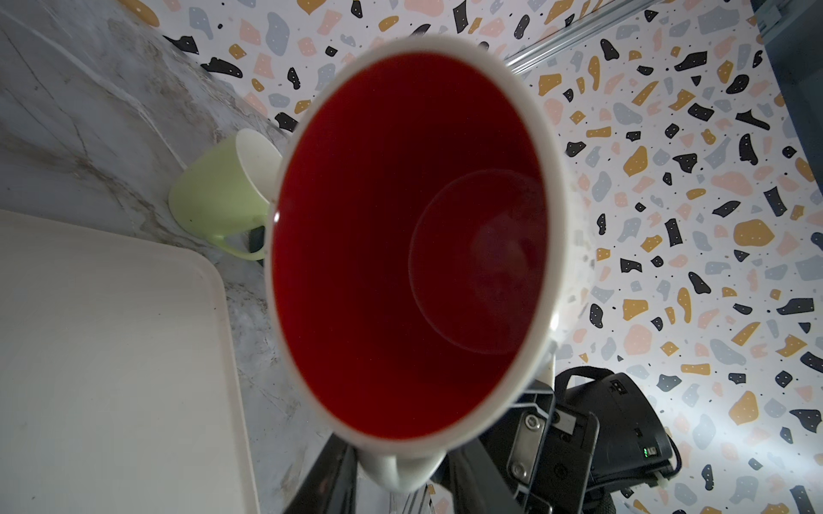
1. Up or down, and how much, to bring the fingers in line with the green mug at (221, 195) in the wrist camera picture? Answer in mm. No need to be exact.
I'd say 24 mm up.
2. Please say if the handle at (218, 240) is on the left or right of the tool.
That's left.
3. How far left/right must the TCP travel to sit in line with the green mug at (221, 195)? Answer in mm. No need to be exact.
171 mm left, approximately.
4. tcp to the handle at (218, 240) along the approach axis, how far
Answer in mm. No need to be exact.
227 mm along the approach axis.
